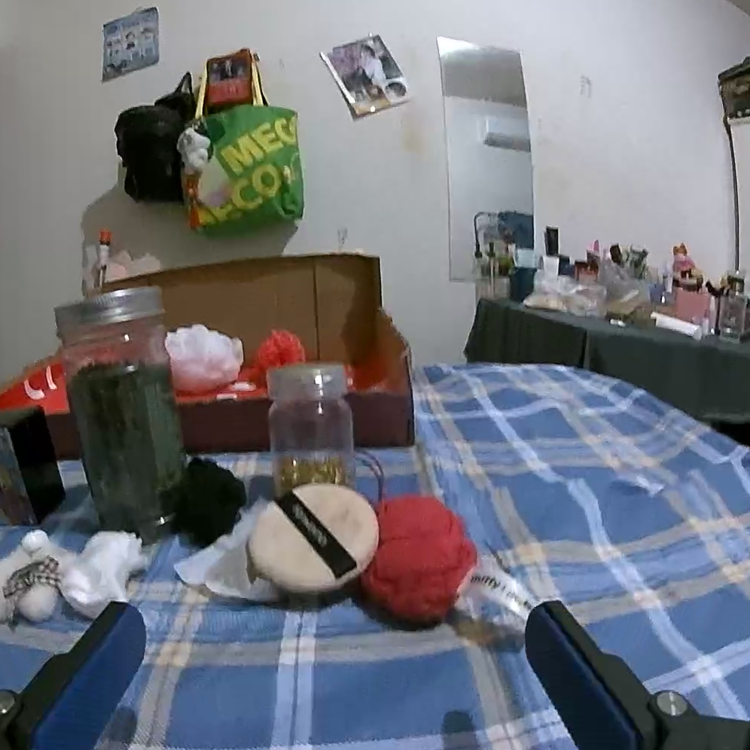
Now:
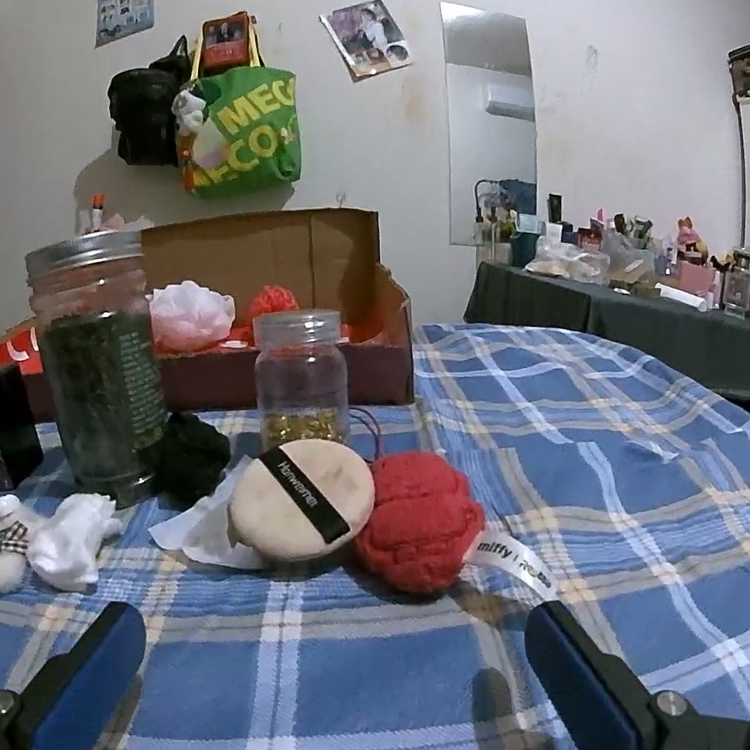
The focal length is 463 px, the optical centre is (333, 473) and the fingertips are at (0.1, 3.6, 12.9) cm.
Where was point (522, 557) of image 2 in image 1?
[509, 588]
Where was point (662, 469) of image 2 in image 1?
[647, 502]
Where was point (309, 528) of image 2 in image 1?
[320, 565]
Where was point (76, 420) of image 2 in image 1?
[102, 463]
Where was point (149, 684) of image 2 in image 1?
[178, 702]
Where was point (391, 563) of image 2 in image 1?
[393, 595]
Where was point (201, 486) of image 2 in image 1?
[219, 526]
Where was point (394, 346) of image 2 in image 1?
[396, 393]
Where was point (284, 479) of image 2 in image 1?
[297, 520]
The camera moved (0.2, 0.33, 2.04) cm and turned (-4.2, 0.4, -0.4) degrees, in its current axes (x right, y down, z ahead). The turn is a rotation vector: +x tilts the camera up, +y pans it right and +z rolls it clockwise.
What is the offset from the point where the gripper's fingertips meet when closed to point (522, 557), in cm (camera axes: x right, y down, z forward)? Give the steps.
Same point in image 1: (509, 588)
Lens distortion: too large to triangulate
Depth ≈ 13.7 cm
Right of the camera ≈ 6.0 cm
Down from the camera ≈ 2.7 cm
From the fingertips = (right, down, depth) − fingertips = (6.0, 2.7, 13.7) − (0.1, 3.6, 12.9) = (5.9, -0.9, 0.8) cm
Between the fingers? no
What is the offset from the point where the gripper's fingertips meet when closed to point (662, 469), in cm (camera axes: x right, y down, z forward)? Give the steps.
Same point in image 1: (647, 502)
Lens distortion: too large to triangulate
Depth ≈ 20.9 cm
Right of the camera ≈ 18.2 cm
Down from the camera ≈ -0.2 cm
From the fingertips = (right, down, depth) − fingertips = (18.2, -0.2, 20.9) − (0.1, 3.6, 12.9) = (18.1, -3.8, 8.0) cm
Between the fingers? no
